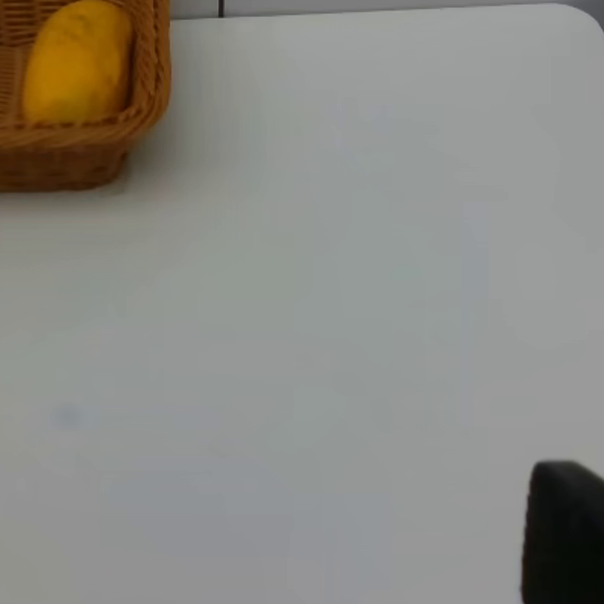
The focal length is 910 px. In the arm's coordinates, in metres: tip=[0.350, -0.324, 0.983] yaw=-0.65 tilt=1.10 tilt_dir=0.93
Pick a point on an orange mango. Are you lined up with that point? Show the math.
Orange mango: at (76, 59)
Spot straight below the gripper: below the image
Offset right in the image: about -0.076 m
Offset up in the image: about 0.376 m
Image right, in the arm's axes = (cos(yaw), sin(yaw)) = (cos(-0.65), sin(-0.65)) = (0.796, -0.605)
Image up, in the arm's axes = (-sin(yaw), cos(yaw)) = (0.605, 0.796)
Move = offset right * image right + offset up * image up = -0.076 * (0.796, -0.605) + 0.376 * (0.605, 0.796) = (0.167, 0.345) m
Goal = tip + move = (0.350, -0.324) + (0.167, 0.345) = (0.517, 0.021) m
Distance to move = sqrt(0.167^2 + 0.345^2) = 0.383 m
Lined up (within 0.02 m)? 0.383 >= 0.02, so no
